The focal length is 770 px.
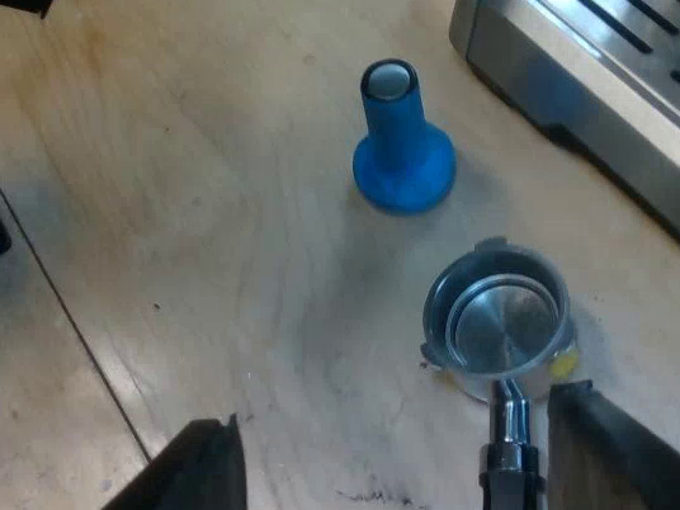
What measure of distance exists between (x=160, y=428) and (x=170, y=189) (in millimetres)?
128

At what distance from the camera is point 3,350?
1.260ft

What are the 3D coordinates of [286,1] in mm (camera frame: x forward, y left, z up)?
(460, 31, 147)

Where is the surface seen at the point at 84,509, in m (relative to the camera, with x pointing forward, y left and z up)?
(0.340, 0.110, -0.110)

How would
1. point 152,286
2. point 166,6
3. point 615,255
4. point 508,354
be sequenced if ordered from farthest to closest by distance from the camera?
point 166,6
point 152,286
point 615,255
point 508,354

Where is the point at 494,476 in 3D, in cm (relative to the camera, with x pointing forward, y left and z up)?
(29.4, -5.9, -8.5)

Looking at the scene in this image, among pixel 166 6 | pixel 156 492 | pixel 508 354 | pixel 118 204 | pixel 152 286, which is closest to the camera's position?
pixel 156 492

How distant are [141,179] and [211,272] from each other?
0.236 ft

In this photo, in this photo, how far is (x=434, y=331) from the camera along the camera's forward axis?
0.32 m

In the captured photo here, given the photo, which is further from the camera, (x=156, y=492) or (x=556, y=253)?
(x=556, y=253)

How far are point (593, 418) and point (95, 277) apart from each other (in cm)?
32.8

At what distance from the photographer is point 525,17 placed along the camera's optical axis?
353mm

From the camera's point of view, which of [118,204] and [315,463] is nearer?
[315,463]

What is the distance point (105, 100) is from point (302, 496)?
9.93 inches

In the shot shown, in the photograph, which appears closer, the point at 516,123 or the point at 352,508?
the point at 352,508

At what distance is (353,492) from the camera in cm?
32.3

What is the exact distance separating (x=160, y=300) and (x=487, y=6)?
0.21 meters

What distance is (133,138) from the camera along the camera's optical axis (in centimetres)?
43.2

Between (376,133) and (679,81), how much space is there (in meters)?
0.13

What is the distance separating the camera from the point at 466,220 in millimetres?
374

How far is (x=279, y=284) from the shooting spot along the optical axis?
1.231ft

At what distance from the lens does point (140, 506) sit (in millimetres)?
88

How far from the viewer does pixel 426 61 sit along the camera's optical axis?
42.2 centimetres
